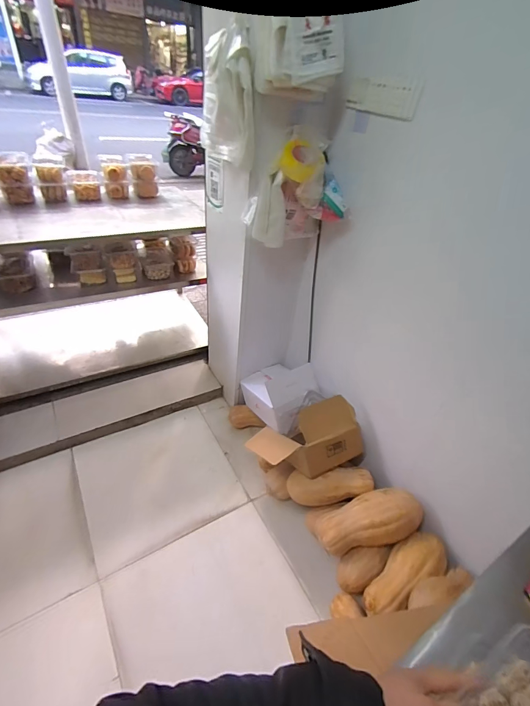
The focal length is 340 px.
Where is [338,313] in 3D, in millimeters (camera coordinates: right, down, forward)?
(299, -162, 1385)

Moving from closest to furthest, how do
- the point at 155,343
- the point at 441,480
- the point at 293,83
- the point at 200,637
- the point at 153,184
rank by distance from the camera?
1. the point at 293,83
2. the point at 200,637
3. the point at 441,480
4. the point at 153,184
5. the point at 155,343

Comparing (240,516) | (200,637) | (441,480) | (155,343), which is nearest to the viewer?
(200,637)

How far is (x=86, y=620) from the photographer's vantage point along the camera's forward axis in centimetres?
108.2

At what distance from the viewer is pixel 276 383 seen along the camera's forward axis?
1.393m

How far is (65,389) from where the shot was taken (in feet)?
5.745

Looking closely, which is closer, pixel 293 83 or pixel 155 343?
pixel 293 83

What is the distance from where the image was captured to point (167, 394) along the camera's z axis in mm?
1790

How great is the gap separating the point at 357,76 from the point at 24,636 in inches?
75.13

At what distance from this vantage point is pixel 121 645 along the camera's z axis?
1046mm

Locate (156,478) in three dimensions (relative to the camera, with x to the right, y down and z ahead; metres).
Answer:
(-0.472, 0.546, 1.484)

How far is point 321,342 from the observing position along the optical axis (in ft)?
4.840

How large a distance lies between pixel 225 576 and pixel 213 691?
1.063m

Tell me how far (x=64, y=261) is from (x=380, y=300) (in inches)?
63.70

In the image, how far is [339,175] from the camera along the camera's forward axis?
115.8 cm

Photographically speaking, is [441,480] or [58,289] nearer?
[441,480]

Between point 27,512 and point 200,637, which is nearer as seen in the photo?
point 200,637

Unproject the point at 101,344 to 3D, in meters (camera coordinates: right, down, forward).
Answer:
(-1.148, -0.058, 2.397)

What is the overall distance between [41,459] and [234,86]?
1553mm

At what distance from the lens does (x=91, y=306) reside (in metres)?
2.318

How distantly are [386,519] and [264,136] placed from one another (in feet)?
4.154

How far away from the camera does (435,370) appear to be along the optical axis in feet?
3.943

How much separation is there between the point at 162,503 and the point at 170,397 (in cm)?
54.5
